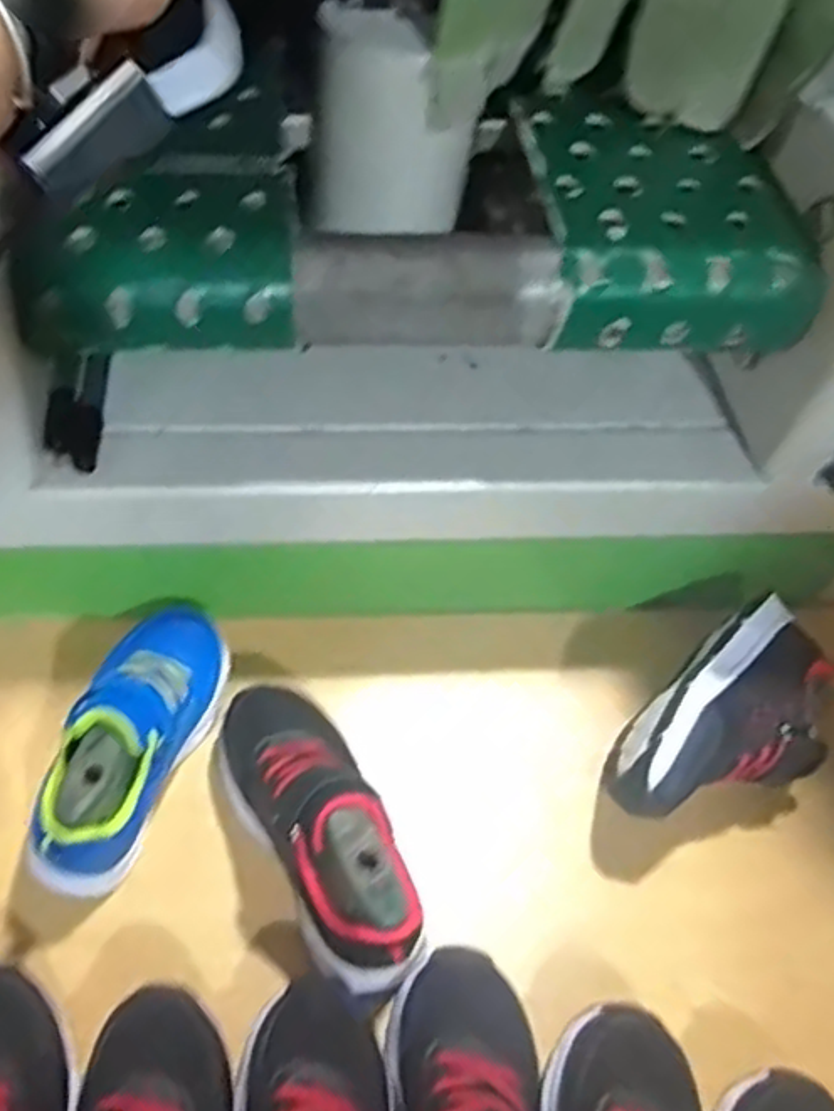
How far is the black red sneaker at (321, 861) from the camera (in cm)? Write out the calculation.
Edge pixels: (241, 690), (399, 986)
True span parallel to the image plane: about 18.4 cm
Span in the image = sqrt((399 - 241)^2 + (986 - 690)^2) = 336 px
Focal length: about 950 px
Distance from the camera = focal length * true span / span in the image = 950 * 18.4 / 336 = 52.0 cm
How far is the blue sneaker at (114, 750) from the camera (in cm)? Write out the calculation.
Edge pixels: (204, 612), (45, 887)
True span parallel to the image plane: about 18.4 cm
Span in the image = sqrt((204 - 45)^2 + (887 - 612)^2) = 318 px
Distance from the camera = focal length * true span / span in the image = 950 * 18.4 / 318 = 55.0 cm
